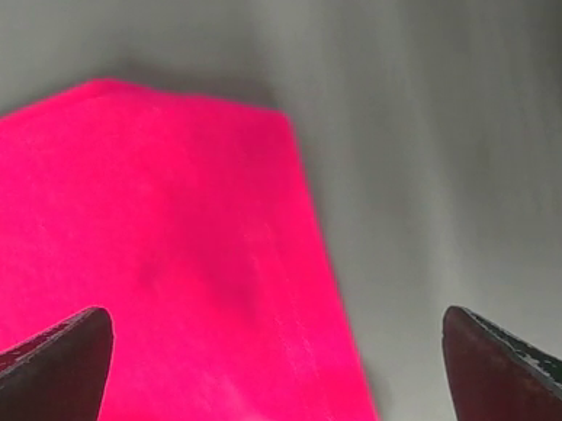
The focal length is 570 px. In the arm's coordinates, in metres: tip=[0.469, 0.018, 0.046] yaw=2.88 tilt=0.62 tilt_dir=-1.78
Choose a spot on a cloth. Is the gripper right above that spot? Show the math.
Cloth: at (150, 205)
Going straight down, the gripper lands at: (279, 291)
Gap right in the picture: about -0.037 m
Gap up in the picture: about 0.026 m
Picture right, in the arm's axes = (cos(yaw), sin(yaw)) = (cos(2.88), sin(2.88)) = (-0.966, 0.259)
Picture up, in the arm's axes = (-sin(yaw), cos(yaw)) = (-0.259, -0.966)
Move = gap right * picture right + gap up * picture up = -0.037 * (-0.966, 0.259) + 0.026 * (-0.259, -0.966) = (0.029, -0.035) m
Goal = tip + move = (0.469, 0.018) + (0.029, -0.035) = (0.498, -0.017) m
Length of the move = sqrt(0.029^2 + (-0.035)^2) = 0.045 m
Lined up (within 0.02 m)? 0.045 >= 0.02, so no
